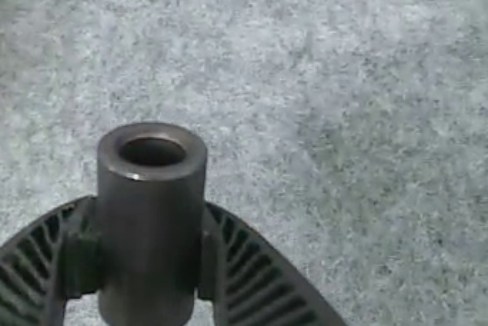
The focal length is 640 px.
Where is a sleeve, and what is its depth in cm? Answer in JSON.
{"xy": [151, 228], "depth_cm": 11.0}
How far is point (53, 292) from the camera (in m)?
0.101
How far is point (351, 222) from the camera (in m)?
0.217
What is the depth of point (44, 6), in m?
0.267
